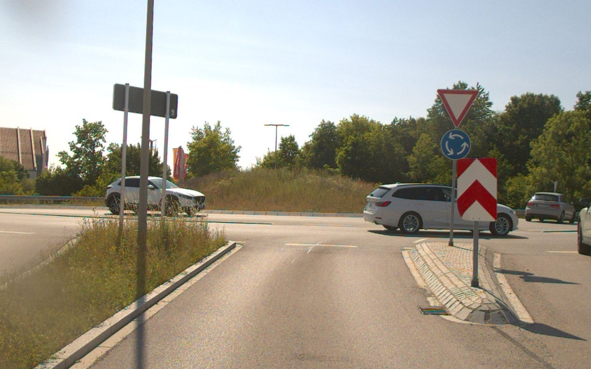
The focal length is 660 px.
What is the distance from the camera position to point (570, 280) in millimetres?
10322

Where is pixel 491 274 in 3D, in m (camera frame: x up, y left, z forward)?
(-1.23, -2.81, 9.58)

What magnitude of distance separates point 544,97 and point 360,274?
7371 cm

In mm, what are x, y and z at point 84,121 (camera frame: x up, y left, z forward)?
(6821, 23721, 73514)

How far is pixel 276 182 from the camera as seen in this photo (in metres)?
39.7

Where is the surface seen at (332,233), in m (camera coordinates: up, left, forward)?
(-1.28, -1.00, 17.99)

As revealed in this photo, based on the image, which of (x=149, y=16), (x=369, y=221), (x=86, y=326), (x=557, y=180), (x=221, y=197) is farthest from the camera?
(x=557, y=180)

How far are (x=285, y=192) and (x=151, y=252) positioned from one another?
2628 centimetres

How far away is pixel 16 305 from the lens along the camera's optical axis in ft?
21.5

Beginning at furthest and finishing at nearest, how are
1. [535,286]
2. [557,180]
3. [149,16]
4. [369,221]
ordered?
[557,180]
[369,221]
[149,16]
[535,286]

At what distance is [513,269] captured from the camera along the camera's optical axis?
1160cm

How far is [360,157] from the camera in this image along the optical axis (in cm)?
7960

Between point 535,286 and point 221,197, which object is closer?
point 535,286

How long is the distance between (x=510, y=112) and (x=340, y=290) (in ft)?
244

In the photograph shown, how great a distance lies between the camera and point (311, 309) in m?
7.55

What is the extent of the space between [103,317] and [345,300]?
3070 mm

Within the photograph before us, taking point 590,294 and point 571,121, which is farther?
point 571,121

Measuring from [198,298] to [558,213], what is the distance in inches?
1067

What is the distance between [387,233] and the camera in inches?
756

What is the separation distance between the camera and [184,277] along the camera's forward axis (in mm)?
9123

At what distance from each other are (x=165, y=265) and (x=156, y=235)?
8.16ft

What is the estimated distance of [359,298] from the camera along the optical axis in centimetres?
827

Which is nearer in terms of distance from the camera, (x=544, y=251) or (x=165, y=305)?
(x=165, y=305)
